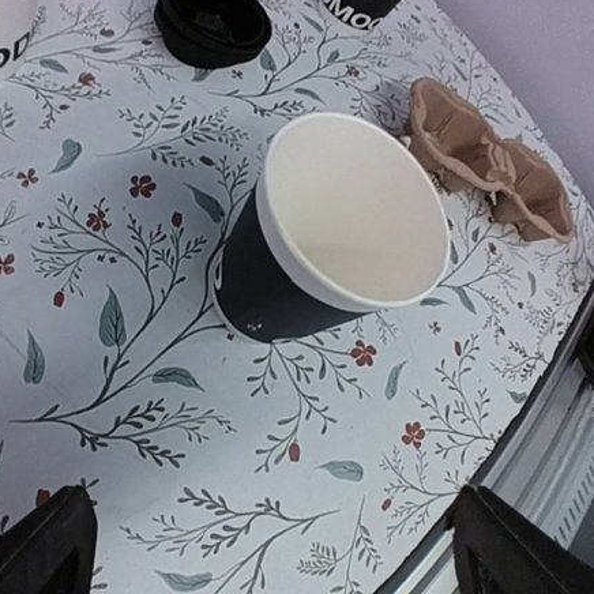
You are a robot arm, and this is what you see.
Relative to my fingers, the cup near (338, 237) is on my right.
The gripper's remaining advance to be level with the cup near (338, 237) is 15.8cm.
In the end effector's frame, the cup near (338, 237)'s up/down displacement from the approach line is 0.7cm up.
